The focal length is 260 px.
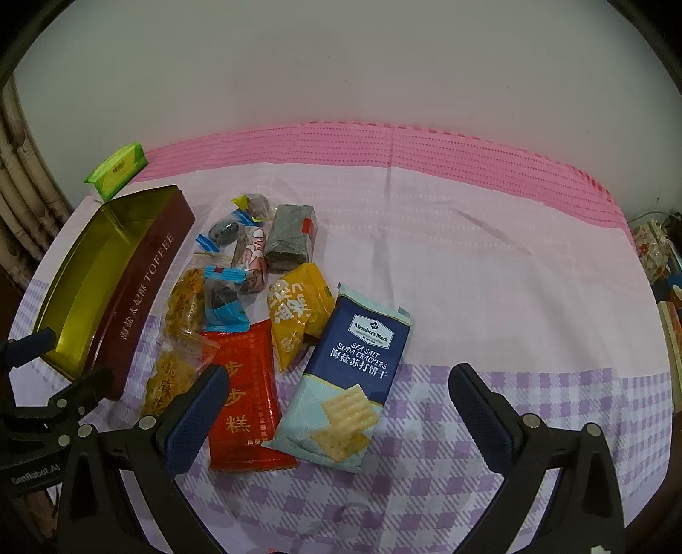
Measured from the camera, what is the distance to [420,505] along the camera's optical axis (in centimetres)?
12.0

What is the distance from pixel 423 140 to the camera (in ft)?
1.151

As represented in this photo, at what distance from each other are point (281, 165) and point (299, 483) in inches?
13.89

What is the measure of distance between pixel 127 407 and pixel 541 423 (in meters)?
0.274

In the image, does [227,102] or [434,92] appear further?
[227,102]

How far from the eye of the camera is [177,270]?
237mm

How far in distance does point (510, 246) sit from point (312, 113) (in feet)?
1.244

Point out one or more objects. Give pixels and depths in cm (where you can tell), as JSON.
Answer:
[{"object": "green tissue pack", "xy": [115, 168]}, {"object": "grey bar", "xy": [290, 239], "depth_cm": 21.3}, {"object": "blue soda cracker pack", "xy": [354, 375], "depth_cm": 15.7}, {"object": "yellow pack", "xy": [299, 311], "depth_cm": 16.5}, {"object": "red cake pack", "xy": [245, 405], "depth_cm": 15.3}, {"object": "empty gold toffee tin", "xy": [141, 281], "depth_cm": 19.6}]

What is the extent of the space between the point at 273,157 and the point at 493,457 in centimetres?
39.9

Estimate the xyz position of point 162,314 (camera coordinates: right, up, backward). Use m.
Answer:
(-0.152, -0.021, -0.189)

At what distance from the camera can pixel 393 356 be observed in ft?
0.550

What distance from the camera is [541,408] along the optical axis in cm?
14.4

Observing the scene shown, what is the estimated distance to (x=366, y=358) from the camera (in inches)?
6.42

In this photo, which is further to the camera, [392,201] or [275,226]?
[392,201]

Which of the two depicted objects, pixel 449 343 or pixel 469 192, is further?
pixel 469 192

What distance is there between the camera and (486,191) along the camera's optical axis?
28.3cm

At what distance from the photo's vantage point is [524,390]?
0.507 feet

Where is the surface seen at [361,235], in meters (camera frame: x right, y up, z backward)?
(0.021, 0.051, -0.244)
